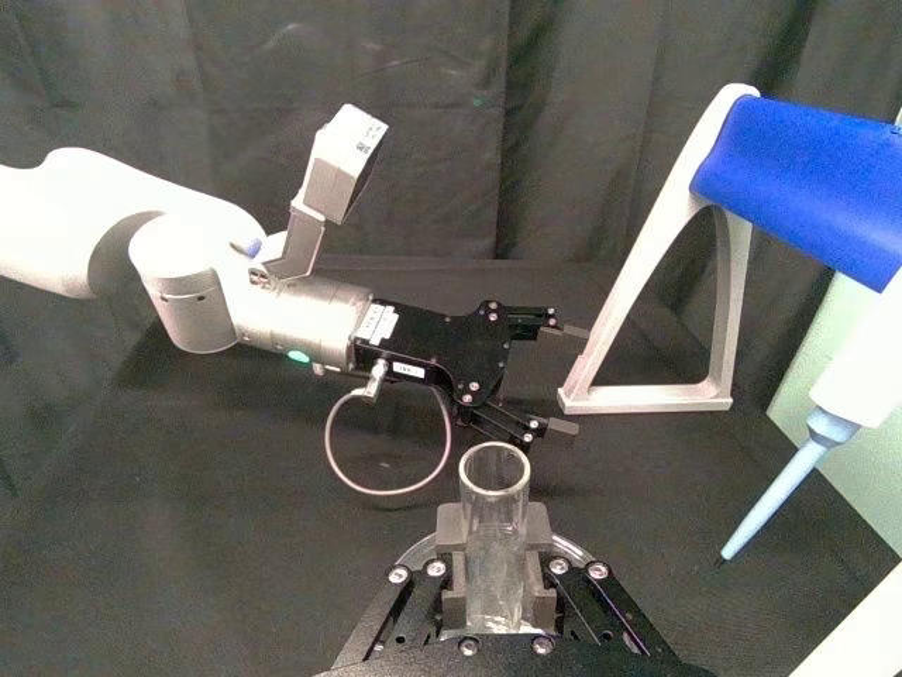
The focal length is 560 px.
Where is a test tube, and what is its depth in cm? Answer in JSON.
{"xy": [493, 468], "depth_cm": 13.9}
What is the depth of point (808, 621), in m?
0.34
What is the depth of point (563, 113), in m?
0.71
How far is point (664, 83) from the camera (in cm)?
69.3
